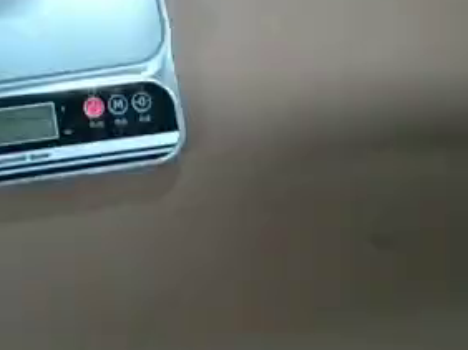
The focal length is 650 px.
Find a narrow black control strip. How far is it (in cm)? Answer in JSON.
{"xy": [58, 131], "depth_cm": 37.8}
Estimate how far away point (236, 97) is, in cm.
42.0
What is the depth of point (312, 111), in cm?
42.8
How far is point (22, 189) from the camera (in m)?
0.390
